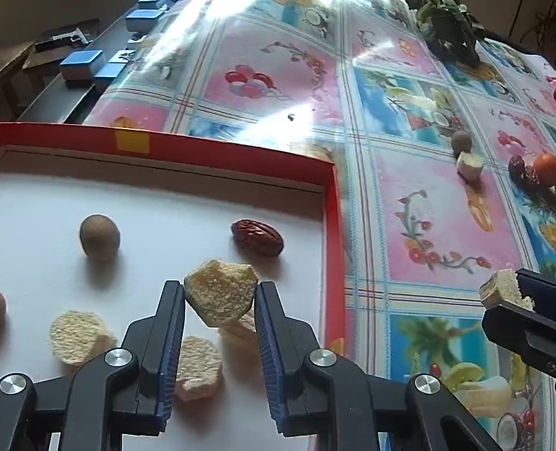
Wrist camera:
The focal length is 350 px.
camera-to-point at (180, 315) distance:
10.4 centimeters
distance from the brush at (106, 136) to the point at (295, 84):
not in frame
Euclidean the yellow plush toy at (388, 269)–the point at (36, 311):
not in this picture
